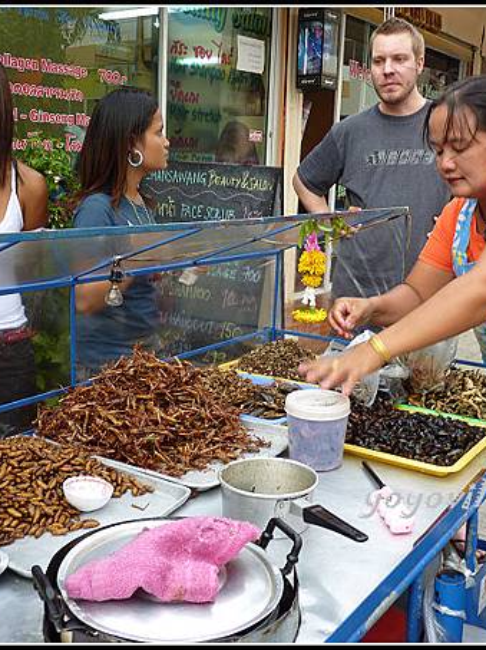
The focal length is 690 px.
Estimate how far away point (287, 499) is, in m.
1.55
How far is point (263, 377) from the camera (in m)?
2.70
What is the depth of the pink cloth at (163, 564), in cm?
116.8
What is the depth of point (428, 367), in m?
2.49
